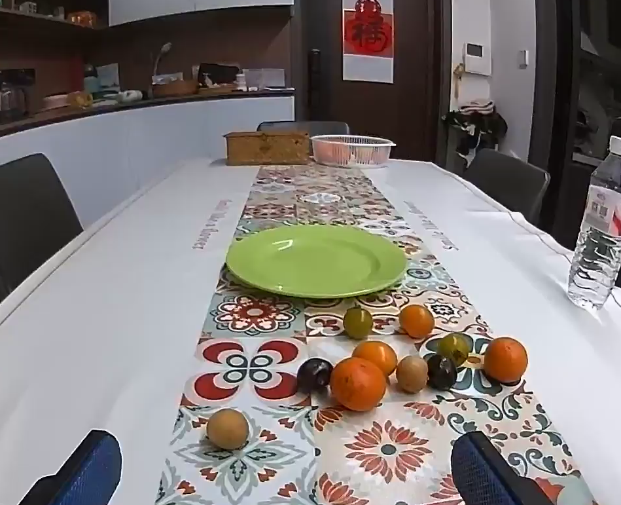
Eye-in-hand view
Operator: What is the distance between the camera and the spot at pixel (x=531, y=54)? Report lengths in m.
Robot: 1.768
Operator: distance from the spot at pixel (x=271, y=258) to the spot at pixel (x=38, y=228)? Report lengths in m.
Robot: 0.889
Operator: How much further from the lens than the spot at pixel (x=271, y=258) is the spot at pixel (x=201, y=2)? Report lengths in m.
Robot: 1.286
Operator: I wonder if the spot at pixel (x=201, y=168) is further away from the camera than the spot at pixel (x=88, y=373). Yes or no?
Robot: Yes.
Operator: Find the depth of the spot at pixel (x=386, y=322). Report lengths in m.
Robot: 0.392
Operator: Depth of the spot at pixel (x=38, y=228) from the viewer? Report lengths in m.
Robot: 0.991
